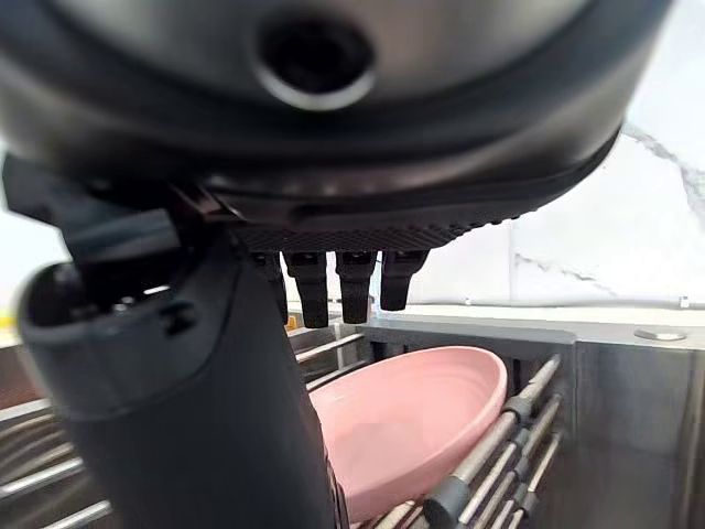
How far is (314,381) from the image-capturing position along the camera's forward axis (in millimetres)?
356

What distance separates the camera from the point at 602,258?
1.172ft

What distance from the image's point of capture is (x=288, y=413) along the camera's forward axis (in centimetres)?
6.5

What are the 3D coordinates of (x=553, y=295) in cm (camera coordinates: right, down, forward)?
(24.0, 2.2, 39.7)

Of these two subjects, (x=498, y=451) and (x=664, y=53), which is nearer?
(x=498, y=451)

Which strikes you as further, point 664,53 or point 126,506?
point 664,53

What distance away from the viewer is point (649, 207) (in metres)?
0.323

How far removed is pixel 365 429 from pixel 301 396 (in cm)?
21.3

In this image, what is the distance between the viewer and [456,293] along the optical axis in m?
0.487

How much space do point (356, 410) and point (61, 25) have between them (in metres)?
0.291

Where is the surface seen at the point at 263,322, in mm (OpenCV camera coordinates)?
(-16, 8, 62)

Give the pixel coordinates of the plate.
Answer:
(410, 411)

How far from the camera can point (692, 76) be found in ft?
0.932

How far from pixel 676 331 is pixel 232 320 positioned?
294mm

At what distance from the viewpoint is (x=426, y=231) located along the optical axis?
0.245 feet

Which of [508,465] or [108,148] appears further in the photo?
[508,465]

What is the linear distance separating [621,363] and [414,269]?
0.673 feet

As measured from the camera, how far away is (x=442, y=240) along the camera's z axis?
0.270 feet
